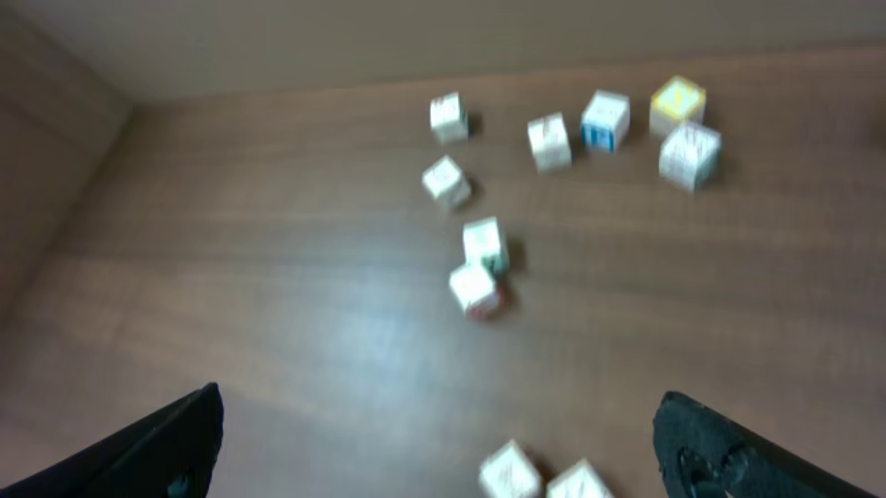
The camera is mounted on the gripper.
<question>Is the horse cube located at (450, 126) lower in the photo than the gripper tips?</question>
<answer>No.</answer>
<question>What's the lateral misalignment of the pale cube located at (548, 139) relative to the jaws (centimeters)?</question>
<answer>It comes to 9.2 centimeters right.</answer>
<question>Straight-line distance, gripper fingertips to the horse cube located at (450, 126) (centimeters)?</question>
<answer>The gap is 38.2 centimeters.</answer>
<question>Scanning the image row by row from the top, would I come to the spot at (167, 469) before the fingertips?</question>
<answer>No.</answer>
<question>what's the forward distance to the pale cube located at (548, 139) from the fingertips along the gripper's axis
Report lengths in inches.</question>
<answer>12.5 inches or so.</answer>
